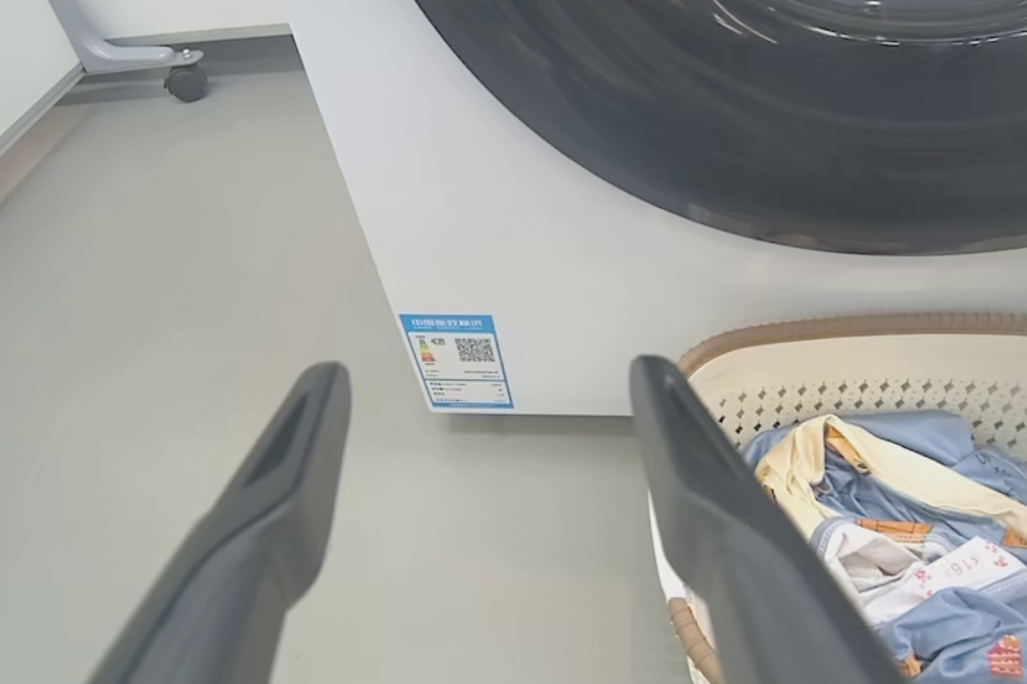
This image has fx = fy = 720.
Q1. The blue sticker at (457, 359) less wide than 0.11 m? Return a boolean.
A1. true

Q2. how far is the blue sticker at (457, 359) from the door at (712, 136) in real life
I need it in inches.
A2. 9.0 in

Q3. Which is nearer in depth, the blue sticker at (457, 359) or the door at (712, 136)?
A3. the door

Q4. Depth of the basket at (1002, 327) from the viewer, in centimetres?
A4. 36.7 cm

